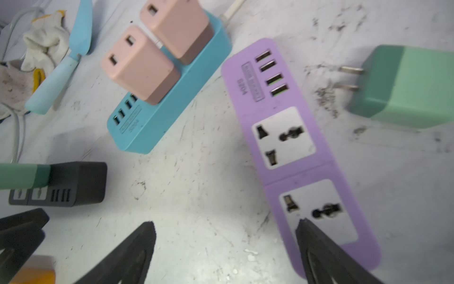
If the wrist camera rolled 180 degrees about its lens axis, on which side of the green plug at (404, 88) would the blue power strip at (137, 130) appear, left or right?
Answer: Right.
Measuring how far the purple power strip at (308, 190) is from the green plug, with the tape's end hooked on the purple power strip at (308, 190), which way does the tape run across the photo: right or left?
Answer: Right.
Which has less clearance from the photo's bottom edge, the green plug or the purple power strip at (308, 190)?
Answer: The purple power strip.
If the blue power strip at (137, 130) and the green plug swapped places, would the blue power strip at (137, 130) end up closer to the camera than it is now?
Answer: Yes.
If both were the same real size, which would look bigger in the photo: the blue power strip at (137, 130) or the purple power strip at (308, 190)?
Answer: The purple power strip.
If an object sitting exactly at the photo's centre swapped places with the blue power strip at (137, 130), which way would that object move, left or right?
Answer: Left.
